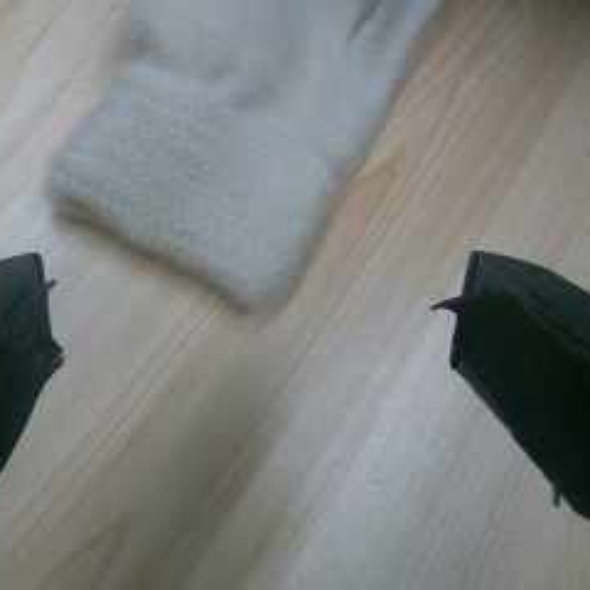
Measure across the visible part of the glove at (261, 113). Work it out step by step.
True size ≈ 8.2 cm
Opposite edges: (134, 50), (358, 162)
Size in pixels = √((358 - 134)² + (162 - 50)²) = 250 px
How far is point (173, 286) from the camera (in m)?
0.160
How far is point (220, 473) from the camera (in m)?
0.144
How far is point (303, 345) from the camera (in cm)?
16.0
